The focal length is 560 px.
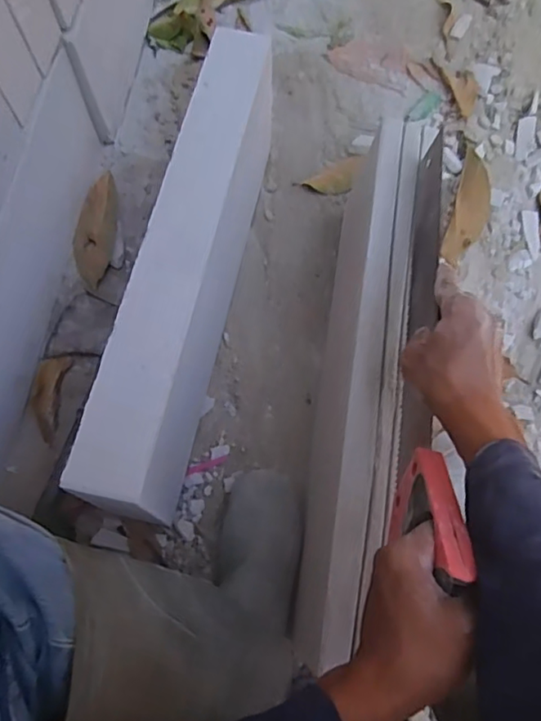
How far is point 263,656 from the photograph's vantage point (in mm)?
571

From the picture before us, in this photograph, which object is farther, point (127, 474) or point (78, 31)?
point (78, 31)

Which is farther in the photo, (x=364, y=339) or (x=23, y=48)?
(x=23, y=48)

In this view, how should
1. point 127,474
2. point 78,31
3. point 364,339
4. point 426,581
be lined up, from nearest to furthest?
point 426,581, point 127,474, point 364,339, point 78,31

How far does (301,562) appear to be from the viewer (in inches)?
25.69

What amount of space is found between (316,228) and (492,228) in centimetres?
27.8

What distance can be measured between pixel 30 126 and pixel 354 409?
50.1 cm

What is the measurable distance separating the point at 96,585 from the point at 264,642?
0.706ft

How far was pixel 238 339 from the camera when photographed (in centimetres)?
77.8

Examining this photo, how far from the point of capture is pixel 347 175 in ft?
2.82

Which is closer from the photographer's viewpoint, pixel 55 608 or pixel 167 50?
pixel 55 608

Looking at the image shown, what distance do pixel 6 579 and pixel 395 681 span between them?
25.4 cm

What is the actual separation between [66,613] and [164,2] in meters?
1.03

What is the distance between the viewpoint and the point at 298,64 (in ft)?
3.08

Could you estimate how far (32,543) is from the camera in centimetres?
41.5

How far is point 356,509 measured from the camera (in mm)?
524

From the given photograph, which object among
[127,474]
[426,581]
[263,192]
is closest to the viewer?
[426,581]

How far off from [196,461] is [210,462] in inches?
0.69

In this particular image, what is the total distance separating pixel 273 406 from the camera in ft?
2.47

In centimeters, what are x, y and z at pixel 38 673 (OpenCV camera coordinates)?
(-15.7, 21.2, 38.2)

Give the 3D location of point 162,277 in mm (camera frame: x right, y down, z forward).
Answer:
(-111, -85, 577)

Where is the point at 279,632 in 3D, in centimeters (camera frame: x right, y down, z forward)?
(1.0, 29.0, 60.0)

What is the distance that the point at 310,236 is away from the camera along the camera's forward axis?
2.748 ft
